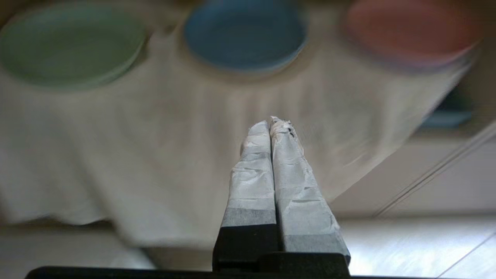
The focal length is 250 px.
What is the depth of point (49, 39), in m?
0.398
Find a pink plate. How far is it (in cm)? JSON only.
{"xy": [410, 35], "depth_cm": 43.0}
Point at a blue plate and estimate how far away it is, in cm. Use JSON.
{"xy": [246, 35], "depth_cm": 41.4}
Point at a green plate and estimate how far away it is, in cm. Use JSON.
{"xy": [71, 44], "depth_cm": 39.8}
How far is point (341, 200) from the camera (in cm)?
68.7
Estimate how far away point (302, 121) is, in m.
0.377
